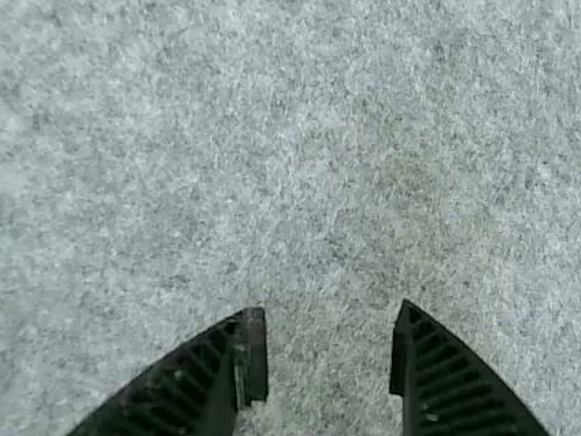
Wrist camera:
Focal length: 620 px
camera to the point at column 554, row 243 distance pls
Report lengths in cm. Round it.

19 cm

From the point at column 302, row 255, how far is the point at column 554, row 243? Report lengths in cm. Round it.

8 cm

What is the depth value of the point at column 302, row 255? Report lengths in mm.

156 mm

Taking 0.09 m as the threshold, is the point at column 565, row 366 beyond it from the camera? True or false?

true

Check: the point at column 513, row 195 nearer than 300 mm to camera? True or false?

true

